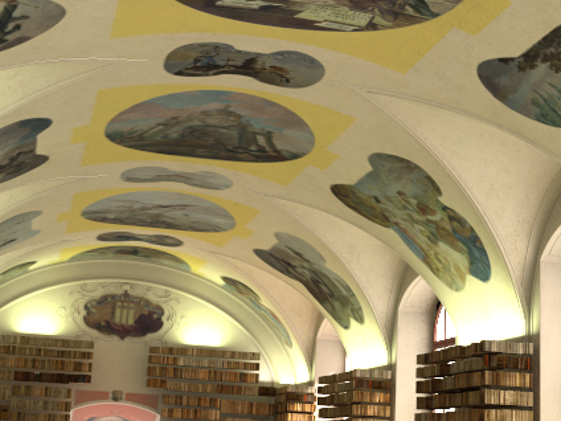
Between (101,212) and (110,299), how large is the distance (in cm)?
779

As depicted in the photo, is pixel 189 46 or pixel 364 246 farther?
pixel 364 246

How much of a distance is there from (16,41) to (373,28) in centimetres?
468

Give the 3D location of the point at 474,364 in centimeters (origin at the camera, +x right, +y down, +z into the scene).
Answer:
(335, 266, 2035)

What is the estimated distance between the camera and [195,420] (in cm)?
3606

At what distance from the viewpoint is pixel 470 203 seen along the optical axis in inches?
779

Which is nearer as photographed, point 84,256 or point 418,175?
point 418,175

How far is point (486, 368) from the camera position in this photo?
1993 centimetres

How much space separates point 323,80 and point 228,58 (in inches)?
60.5

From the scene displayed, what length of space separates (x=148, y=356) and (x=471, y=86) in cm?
2111

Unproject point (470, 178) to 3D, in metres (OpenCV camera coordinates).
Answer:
(3.14, -0.54, 19.40)

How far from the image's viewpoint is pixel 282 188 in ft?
80.5

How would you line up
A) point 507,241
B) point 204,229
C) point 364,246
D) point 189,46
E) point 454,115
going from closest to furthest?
point 189,46 → point 454,115 → point 507,241 → point 364,246 → point 204,229

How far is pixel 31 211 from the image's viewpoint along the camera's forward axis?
26.5m

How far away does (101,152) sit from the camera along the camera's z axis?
74.4 ft

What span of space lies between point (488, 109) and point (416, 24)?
2.17 meters

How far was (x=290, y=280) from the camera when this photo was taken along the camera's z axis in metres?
31.4

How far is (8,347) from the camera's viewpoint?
113 feet

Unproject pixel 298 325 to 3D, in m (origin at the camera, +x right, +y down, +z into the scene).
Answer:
(0.53, 3.40, 35.11)

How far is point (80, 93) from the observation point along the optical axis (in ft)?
59.9

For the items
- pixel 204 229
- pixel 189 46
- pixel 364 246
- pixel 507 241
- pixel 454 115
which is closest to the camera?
pixel 189 46

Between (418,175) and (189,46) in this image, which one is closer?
(189,46)

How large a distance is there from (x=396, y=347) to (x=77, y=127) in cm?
1058
